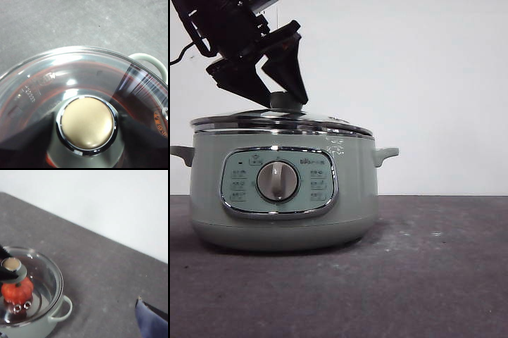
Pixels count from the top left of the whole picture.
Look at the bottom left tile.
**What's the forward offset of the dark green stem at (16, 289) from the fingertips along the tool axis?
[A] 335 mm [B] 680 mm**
[A] 335 mm

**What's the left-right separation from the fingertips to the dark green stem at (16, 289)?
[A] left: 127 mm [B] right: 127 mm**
[A] left: 127 mm

